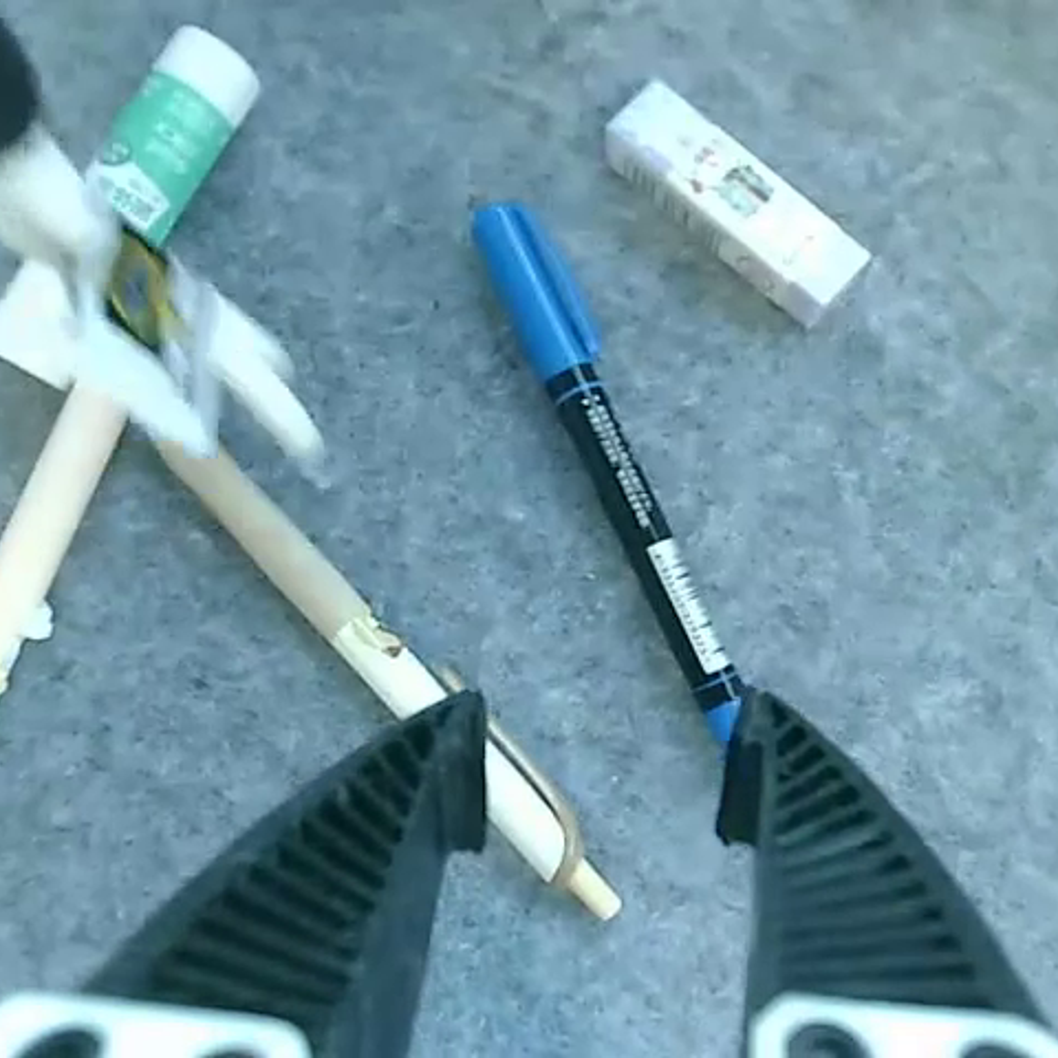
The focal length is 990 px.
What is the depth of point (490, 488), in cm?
20.7
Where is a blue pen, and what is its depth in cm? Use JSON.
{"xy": [532, 281], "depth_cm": 20.3}
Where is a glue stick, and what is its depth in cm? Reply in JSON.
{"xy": [195, 98], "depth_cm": 20.4}
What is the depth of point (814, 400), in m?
0.210
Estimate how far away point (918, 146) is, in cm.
21.9
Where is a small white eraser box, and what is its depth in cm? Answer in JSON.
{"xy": [664, 148], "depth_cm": 20.4}
